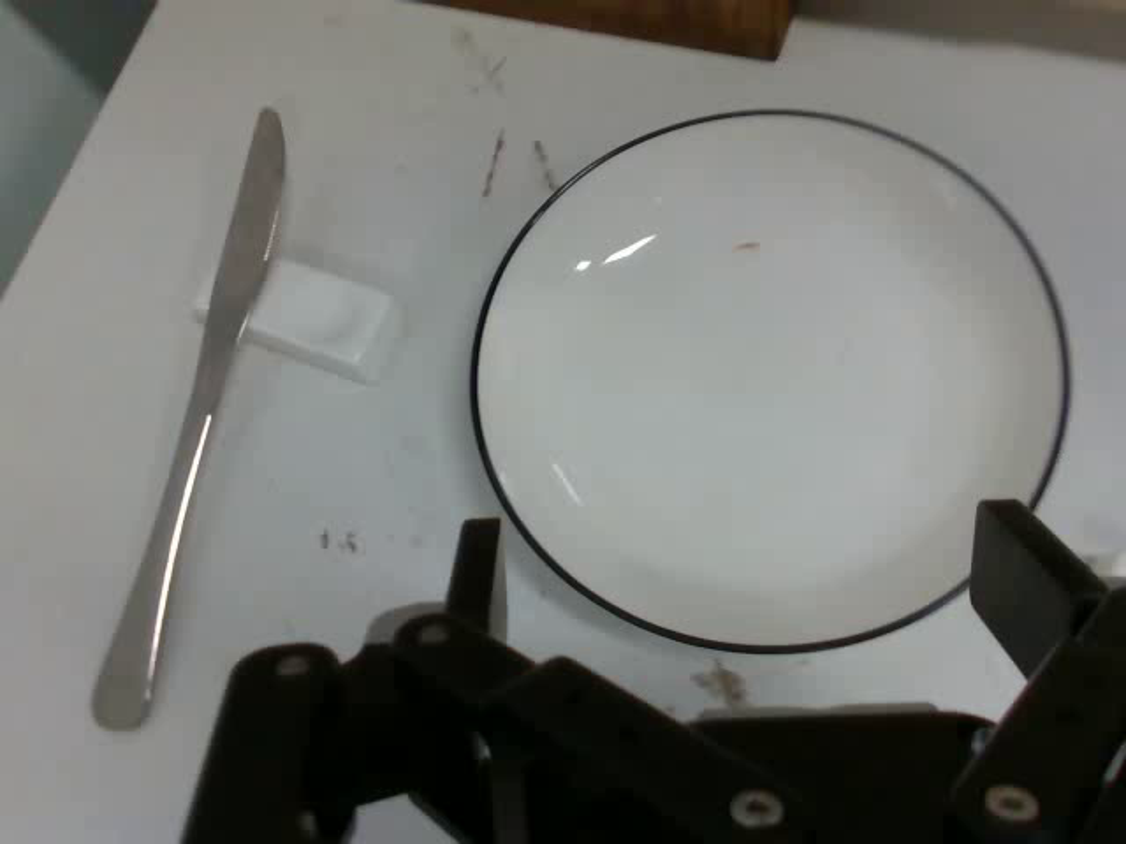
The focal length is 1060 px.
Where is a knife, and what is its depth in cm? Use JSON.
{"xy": [124, 693], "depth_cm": 36.6}
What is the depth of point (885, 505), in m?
0.340
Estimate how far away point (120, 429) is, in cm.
40.7
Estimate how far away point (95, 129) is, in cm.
46.4
